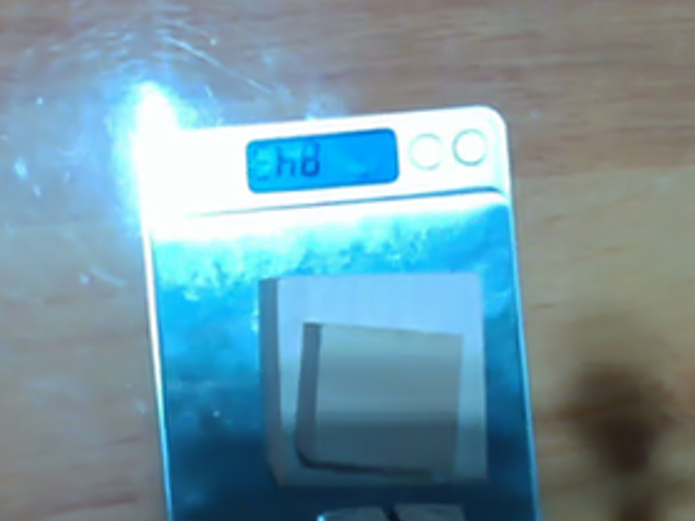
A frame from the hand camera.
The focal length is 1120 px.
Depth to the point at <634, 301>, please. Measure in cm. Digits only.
34

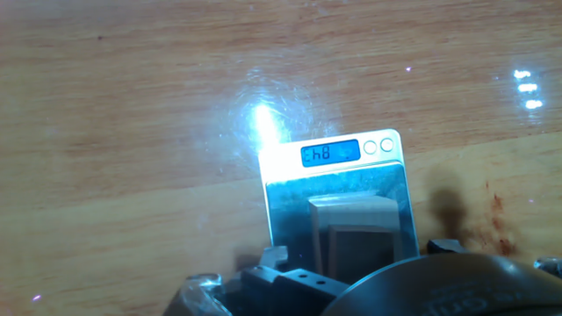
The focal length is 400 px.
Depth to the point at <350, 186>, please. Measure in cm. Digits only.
29

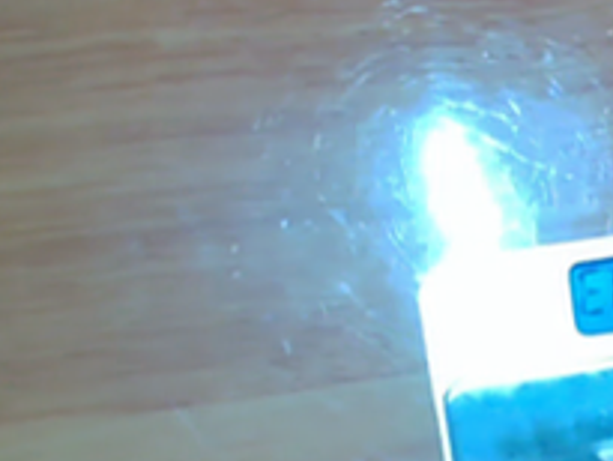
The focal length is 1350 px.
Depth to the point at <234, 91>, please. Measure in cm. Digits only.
30

